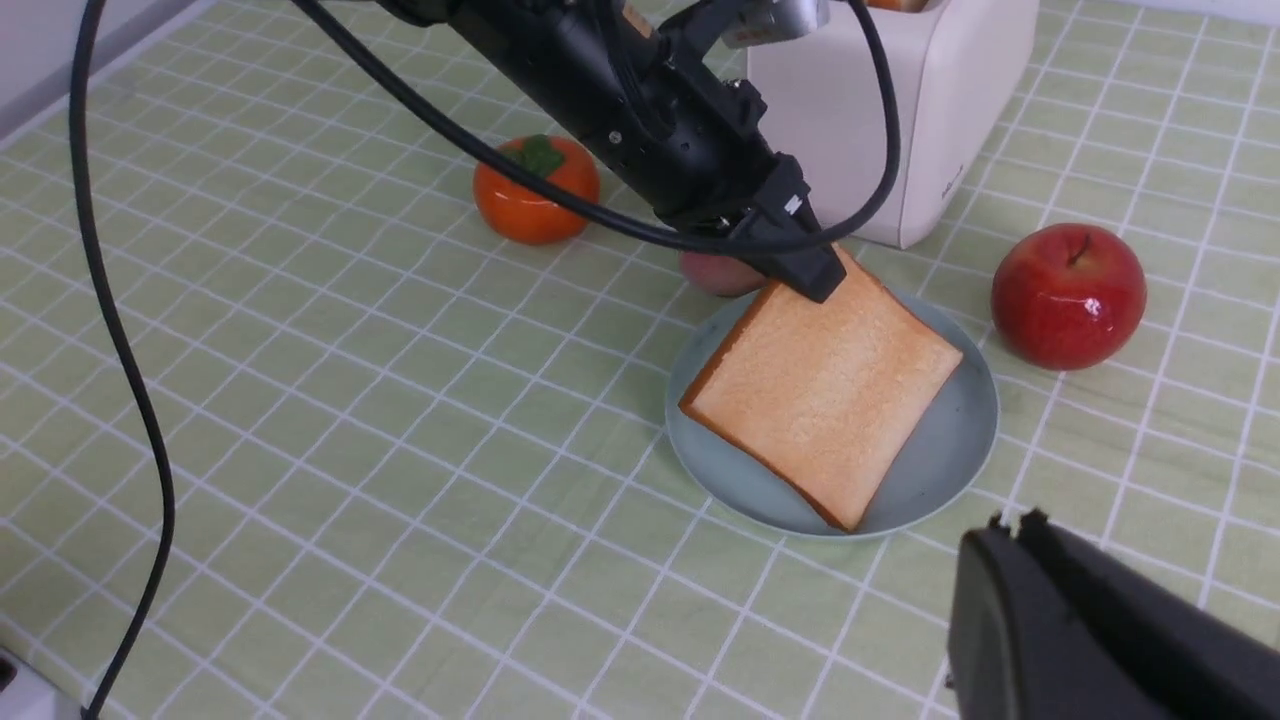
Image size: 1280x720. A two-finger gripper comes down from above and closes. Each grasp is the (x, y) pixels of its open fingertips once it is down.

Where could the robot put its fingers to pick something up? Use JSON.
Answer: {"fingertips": [[981, 295], [1153, 304]]}

